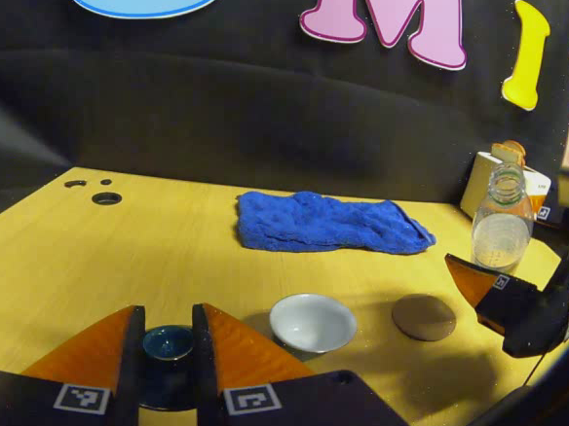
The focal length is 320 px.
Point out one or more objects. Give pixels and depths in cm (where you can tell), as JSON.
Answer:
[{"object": "round coaster", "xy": [423, 317]}, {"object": "dark teacup lid", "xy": [168, 343], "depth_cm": 10.6}, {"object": "wooden table", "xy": [45, 267], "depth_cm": 27.9}]

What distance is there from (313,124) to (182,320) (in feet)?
1.389

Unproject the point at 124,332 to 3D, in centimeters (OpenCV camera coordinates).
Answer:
(-5.4, 5.4, 9.7)

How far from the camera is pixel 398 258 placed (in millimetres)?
479

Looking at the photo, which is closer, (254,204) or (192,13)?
(192,13)

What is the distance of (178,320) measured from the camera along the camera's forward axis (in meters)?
0.285

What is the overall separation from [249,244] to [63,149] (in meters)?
0.448

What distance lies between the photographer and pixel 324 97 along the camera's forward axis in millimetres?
510

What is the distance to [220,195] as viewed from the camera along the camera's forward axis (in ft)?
1.926

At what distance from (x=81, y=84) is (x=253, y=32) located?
325mm

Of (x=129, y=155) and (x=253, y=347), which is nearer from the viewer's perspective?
(x=253, y=347)

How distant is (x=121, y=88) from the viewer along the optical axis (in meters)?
0.435

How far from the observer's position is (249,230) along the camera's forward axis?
0.448 metres

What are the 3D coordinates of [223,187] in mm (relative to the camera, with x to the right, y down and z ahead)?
(-124, -59, 620)

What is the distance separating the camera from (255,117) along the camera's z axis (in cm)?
51.6

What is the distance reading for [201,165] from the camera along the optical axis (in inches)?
22.67

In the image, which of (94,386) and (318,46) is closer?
(94,386)

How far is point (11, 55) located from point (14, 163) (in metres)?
0.272
